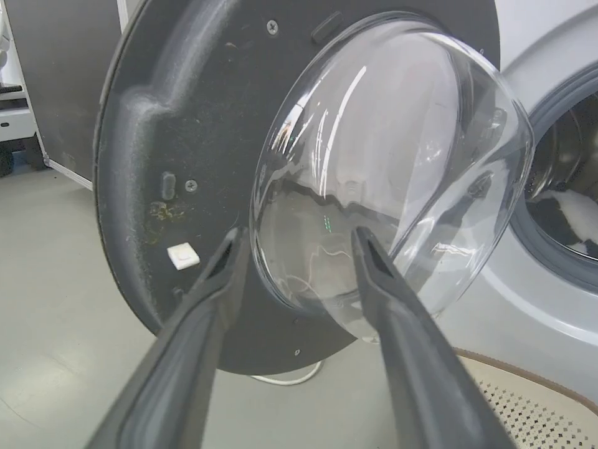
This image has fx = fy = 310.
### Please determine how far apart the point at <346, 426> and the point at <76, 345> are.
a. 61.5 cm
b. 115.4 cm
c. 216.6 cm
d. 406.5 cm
a. 61.5 cm

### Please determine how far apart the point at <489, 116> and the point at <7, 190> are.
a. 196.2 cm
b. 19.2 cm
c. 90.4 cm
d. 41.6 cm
a. 196.2 cm

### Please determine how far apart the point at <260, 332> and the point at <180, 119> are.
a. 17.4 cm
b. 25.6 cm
a. 17.4 cm

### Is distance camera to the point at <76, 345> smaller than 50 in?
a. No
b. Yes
b. Yes

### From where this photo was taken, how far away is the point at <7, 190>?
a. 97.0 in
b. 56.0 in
b. 56.0 in

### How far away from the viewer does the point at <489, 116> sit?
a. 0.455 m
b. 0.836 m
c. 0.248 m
c. 0.248 m

